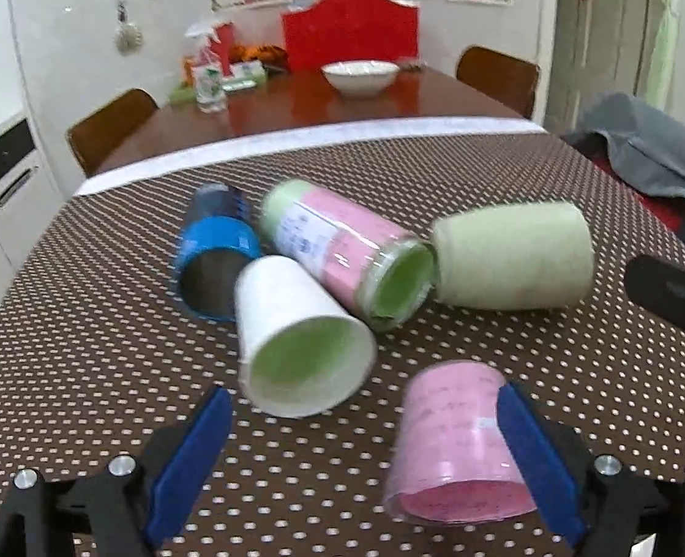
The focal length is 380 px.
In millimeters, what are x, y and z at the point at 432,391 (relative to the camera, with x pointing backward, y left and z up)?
(-166, -41, -52)

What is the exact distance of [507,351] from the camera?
0.24 meters

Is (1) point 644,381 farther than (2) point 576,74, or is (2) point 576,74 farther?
(2) point 576,74

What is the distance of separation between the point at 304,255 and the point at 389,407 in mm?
117

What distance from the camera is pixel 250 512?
17.2cm

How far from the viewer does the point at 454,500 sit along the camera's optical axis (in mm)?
151

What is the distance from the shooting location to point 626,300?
0.26 m

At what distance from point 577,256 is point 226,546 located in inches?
10.84

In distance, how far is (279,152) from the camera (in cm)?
52.5

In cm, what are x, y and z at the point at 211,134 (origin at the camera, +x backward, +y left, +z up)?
(-63.0, 24.3, 26.4)

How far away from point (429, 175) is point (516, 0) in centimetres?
129.1

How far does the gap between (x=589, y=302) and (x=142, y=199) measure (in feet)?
1.75

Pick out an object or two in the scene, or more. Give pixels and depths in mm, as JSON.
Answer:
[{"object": "pink cup", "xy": [452, 452], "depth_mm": 134}]

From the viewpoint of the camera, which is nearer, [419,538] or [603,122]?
[419,538]

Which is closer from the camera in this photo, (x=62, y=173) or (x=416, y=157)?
(x=416, y=157)

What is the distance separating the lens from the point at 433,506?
6.01 inches

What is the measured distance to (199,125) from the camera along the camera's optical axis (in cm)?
69.5

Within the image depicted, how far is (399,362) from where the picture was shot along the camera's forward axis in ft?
0.80
